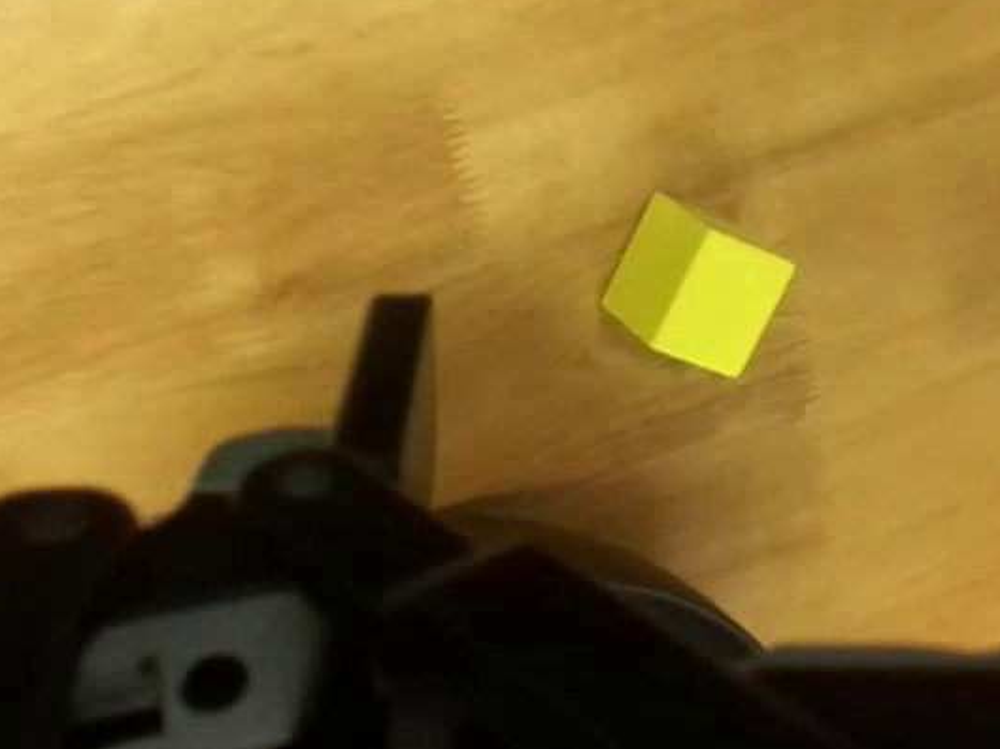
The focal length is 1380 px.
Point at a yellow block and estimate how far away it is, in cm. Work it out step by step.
Position in the image: (697, 283)
Edges: (625, 254), (765, 328)
Size in the image = sqrt((765 - 625)^2 + (328 - 254)^2) = 158 px
True size ≈ 4.1 cm
Depth = focal length * true size / size in the image = 1380 * 4.1 / 158 = 35.8 cm
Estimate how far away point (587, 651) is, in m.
0.09
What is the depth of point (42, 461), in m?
0.34
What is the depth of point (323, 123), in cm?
33.8
